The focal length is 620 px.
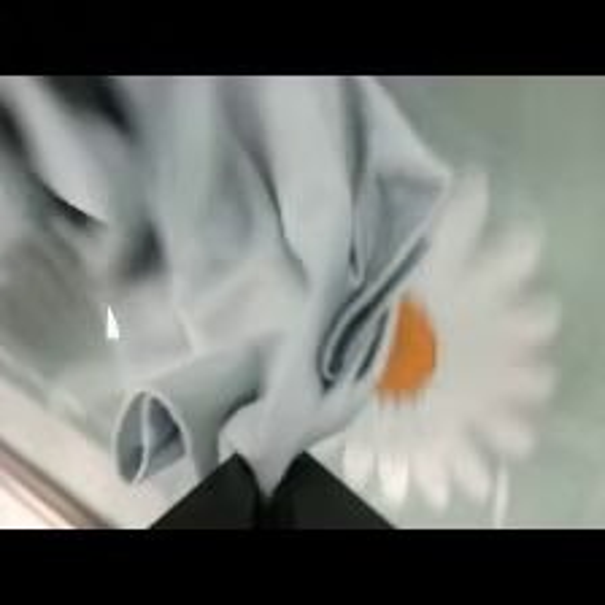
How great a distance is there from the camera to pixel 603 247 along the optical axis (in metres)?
0.182

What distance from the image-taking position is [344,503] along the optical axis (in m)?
0.143

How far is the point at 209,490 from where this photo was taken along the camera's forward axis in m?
0.149

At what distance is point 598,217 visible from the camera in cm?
17.9

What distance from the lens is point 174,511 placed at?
0.452ft

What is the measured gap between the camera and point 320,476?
0.524 feet

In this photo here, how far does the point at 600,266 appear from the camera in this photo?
19.1 cm
